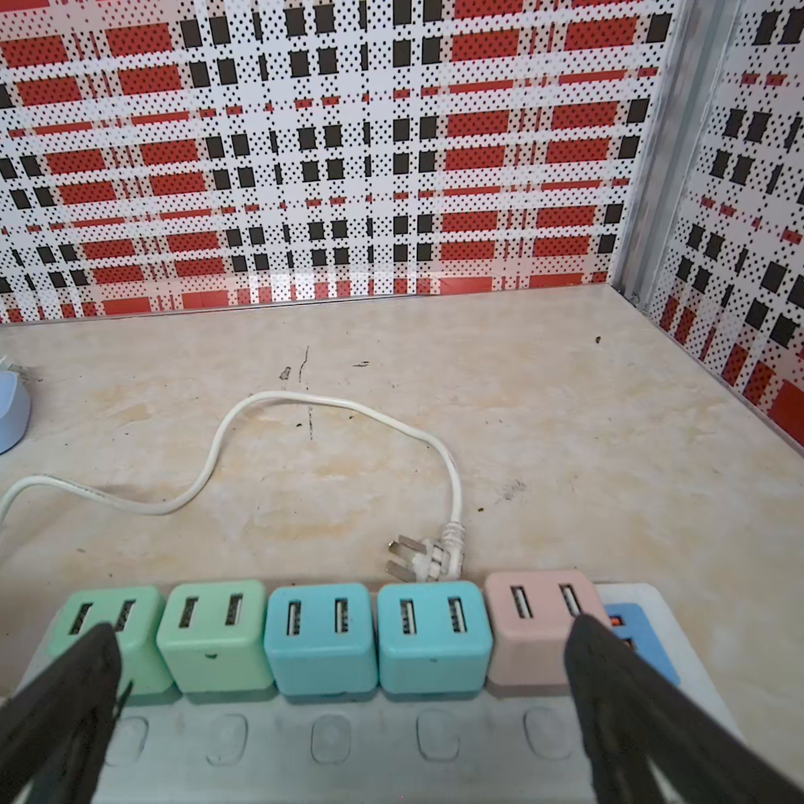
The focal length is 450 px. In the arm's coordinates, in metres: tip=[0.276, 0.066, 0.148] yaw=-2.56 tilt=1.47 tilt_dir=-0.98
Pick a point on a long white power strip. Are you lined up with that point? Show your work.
Long white power strip: pixel (313, 759)
Where the gripper would land, going straight down: below the picture
Offset right in the picture: about -0.018 m
Offset up in the picture: about 0.025 m
Picture right, in the arm's axes = (cos(yaw), sin(yaw)) = (cos(-2.56), sin(-2.56)) = (-0.836, -0.549)
Picture up, in the arm's axes = (-sin(yaw), cos(yaw)) = (0.549, -0.836)
Move = offset right * picture right + offset up * picture up = -0.018 * (-0.836, -0.549) + 0.025 * (0.549, -0.836) = (0.029, -0.011) m
Goal = tip + move = (0.276, 0.066) + (0.029, -0.011) = (0.305, 0.055) m
Length of the move = sqrt(0.029^2 + (-0.011)^2) = 0.031 m
Lined up (within 0.02 m)? 0.031 >= 0.02, so no
